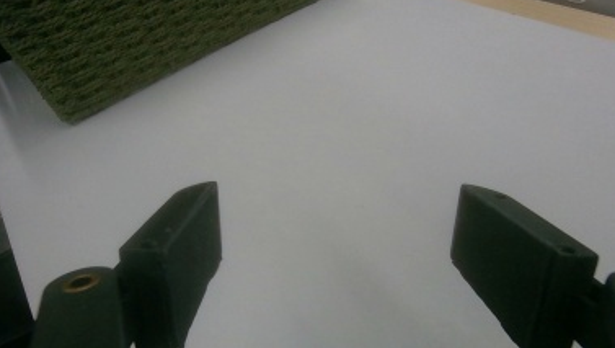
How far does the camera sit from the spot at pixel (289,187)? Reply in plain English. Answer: The camera is separated from the spot at pixel (289,187) by 257 millimetres.
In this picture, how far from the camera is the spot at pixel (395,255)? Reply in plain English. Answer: The camera sees the spot at pixel (395,255) at a depth of 213 millimetres.
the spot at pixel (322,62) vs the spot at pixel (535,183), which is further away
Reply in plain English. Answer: Depth comparison of the spot at pixel (322,62) and the spot at pixel (535,183): the farther is the spot at pixel (322,62).
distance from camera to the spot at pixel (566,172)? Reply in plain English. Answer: From the lens, the spot at pixel (566,172) is about 240 millimetres away.
